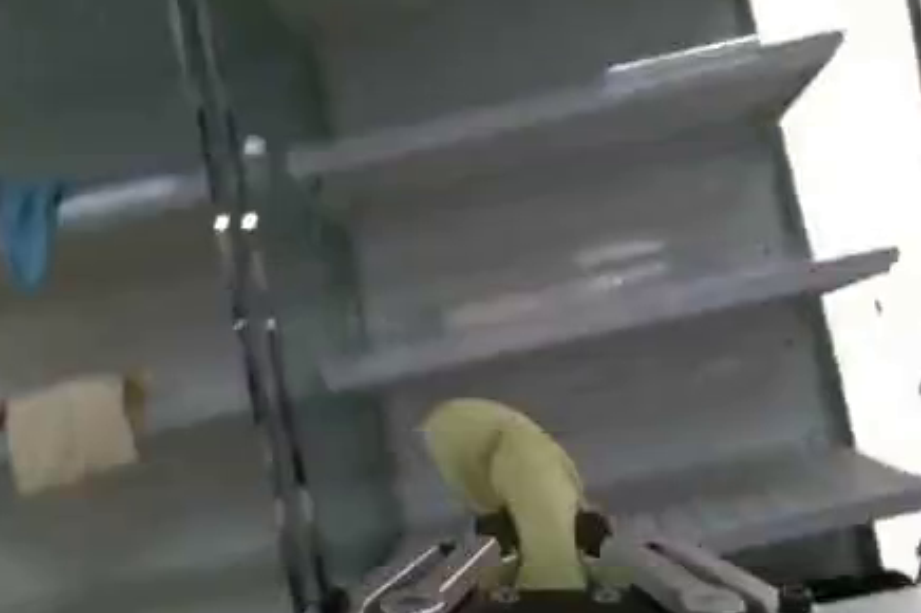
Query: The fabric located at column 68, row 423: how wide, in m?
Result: 0.193
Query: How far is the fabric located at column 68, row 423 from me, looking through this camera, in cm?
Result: 107.2
